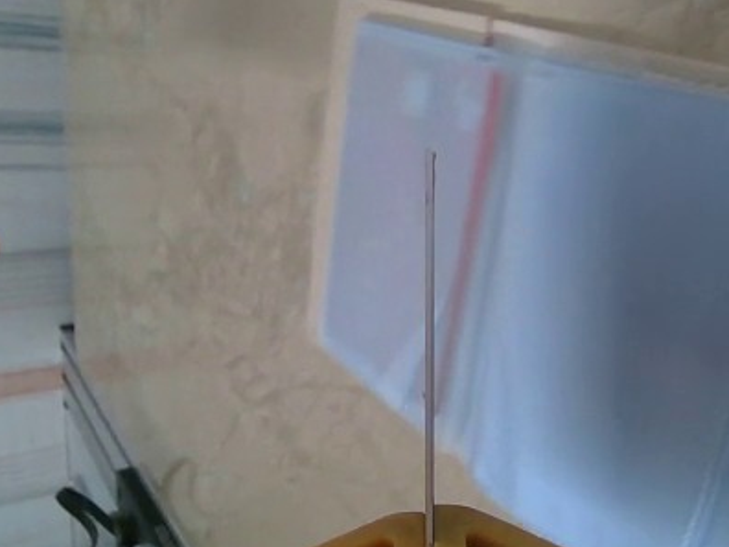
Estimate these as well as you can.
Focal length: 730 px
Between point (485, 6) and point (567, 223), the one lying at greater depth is point (485, 6).
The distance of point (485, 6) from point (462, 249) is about 5.5 centimetres.
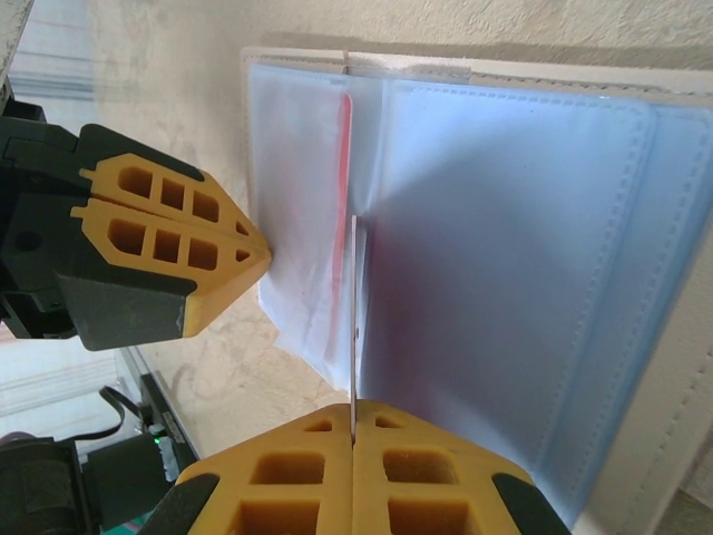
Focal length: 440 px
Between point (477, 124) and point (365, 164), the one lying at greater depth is point (365, 164).
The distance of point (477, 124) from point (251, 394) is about 18.7 centimetres.
